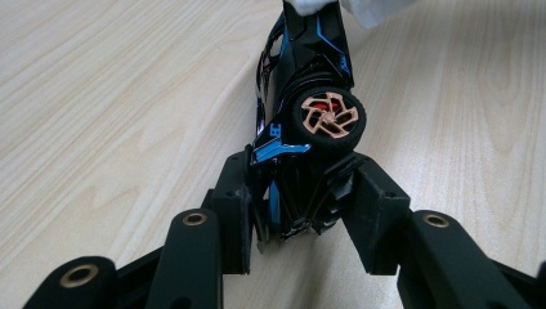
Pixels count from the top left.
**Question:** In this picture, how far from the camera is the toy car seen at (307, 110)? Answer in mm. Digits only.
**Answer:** 72

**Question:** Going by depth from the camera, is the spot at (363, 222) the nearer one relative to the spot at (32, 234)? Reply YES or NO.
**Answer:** YES

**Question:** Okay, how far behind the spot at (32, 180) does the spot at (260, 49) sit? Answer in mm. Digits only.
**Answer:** 50

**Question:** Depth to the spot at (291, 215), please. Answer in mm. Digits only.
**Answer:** 83

